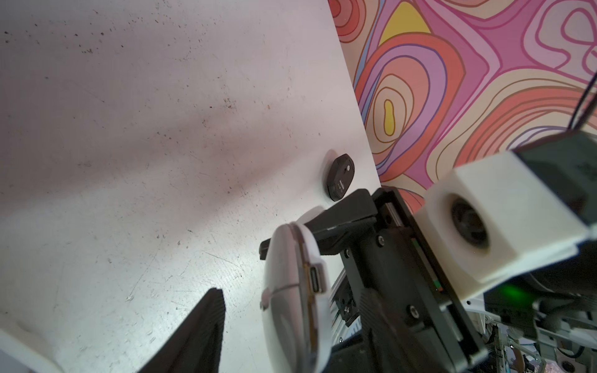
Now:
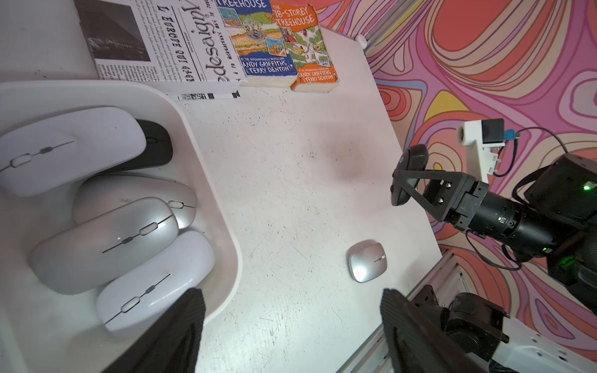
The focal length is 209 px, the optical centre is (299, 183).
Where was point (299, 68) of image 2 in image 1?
out of view
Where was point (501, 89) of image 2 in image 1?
[469, 4]
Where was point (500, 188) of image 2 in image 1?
[446, 130]
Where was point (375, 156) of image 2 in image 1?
[321, 96]
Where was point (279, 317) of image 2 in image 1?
hidden
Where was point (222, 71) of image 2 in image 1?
out of view
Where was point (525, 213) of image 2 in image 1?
moved
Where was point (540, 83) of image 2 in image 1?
out of view
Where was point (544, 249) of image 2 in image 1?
moved
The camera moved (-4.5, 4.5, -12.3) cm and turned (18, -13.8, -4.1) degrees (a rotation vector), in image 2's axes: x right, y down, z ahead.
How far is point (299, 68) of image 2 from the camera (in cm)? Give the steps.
In image 1: out of view, so can't triangulate
Depth ≈ 45.0 cm
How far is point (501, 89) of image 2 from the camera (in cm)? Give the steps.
In image 1: (469, 4)
Lens distortion: small, but non-square pixels can throw off triangulation
Depth ≈ 52.7 cm
